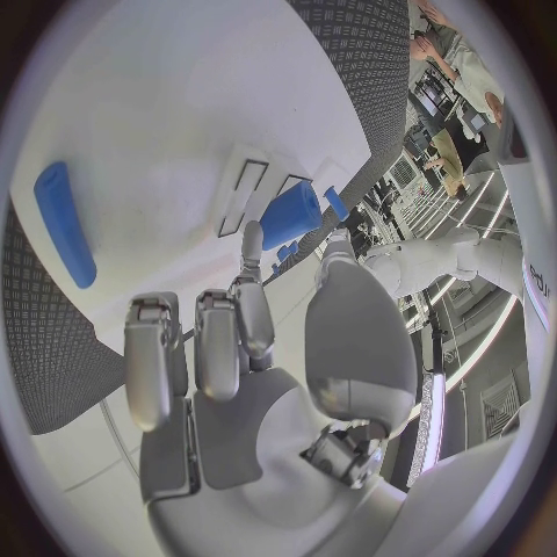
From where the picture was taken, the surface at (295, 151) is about 109mm away.
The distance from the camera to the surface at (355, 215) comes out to 1537mm.
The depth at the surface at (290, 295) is 1257mm.
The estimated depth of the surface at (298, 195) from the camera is 104mm.
